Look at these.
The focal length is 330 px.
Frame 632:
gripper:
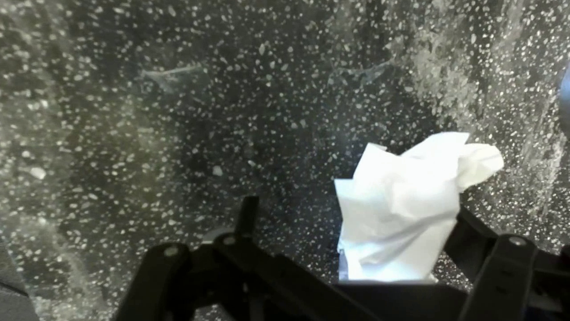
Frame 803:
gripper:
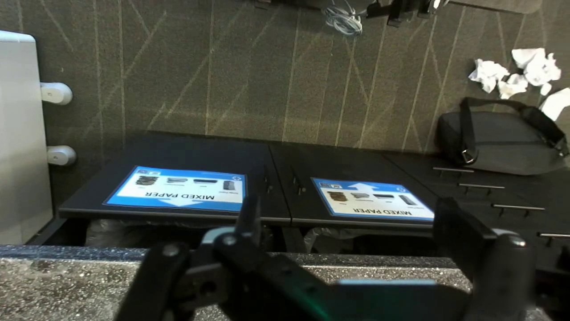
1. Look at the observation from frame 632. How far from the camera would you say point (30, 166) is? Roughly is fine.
13 centimetres
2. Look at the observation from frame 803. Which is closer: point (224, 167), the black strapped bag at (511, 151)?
point (224, 167)
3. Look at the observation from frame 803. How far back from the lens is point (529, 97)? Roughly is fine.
141 centimetres
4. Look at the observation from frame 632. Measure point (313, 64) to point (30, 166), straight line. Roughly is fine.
13 centimetres
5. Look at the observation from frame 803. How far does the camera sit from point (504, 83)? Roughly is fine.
136 centimetres
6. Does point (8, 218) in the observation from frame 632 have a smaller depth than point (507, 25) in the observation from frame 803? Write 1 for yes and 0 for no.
1
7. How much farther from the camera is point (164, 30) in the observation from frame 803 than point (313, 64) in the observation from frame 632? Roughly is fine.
101 centimetres
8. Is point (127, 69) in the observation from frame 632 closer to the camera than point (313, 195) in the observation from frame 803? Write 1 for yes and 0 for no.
1
